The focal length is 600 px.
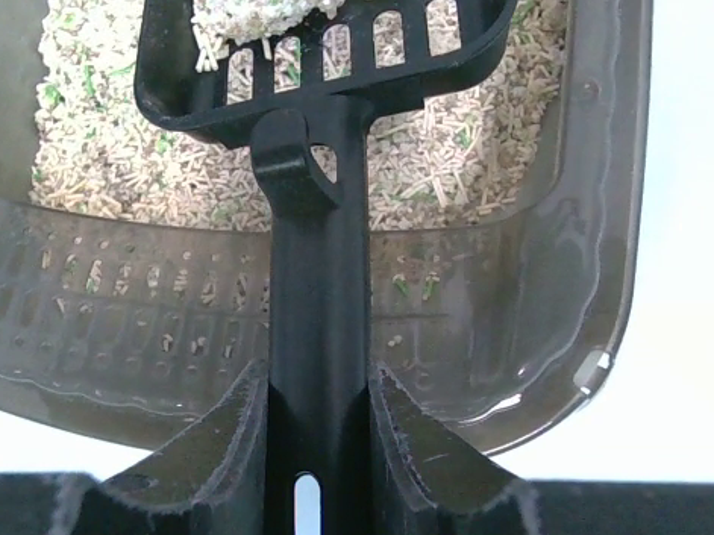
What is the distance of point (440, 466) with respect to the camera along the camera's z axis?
8.2 centimetres

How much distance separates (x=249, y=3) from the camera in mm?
174

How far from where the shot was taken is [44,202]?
0.858ft

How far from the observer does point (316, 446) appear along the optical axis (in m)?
0.12

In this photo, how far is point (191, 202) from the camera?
26.1cm

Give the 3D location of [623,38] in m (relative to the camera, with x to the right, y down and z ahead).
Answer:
(0.078, -0.067, 0.181)

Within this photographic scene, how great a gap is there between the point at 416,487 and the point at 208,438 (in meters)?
0.04

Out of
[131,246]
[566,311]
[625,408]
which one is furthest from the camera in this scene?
[625,408]

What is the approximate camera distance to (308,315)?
0.418 ft

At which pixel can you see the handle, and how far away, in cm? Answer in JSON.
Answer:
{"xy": [319, 319], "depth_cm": 12.7}

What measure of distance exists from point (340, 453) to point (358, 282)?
38 millimetres

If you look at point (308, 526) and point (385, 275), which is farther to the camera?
point (385, 275)

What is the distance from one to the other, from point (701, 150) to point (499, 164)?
82 mm

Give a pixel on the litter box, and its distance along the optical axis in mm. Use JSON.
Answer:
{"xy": [0, 319], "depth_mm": 186}

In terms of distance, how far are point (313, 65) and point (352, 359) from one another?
0.283 ft

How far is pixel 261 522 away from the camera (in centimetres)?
10.5

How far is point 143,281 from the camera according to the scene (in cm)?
18.9

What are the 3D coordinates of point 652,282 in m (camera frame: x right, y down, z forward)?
(0.117, 0.006, 0.241)

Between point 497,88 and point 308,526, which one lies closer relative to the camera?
point 308,526
